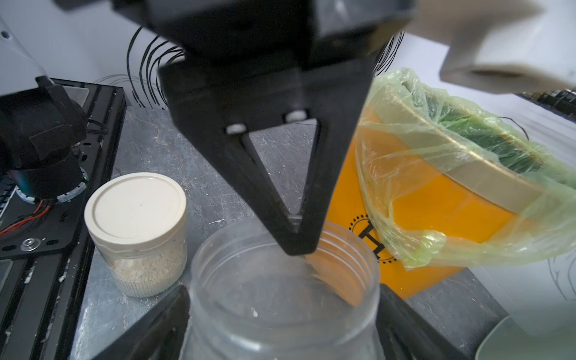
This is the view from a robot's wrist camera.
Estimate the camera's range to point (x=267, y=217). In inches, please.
3.5 inches

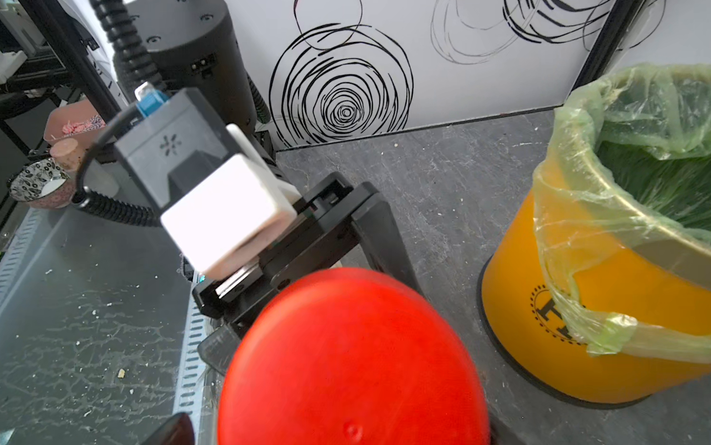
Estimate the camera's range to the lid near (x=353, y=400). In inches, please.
2.7 inches

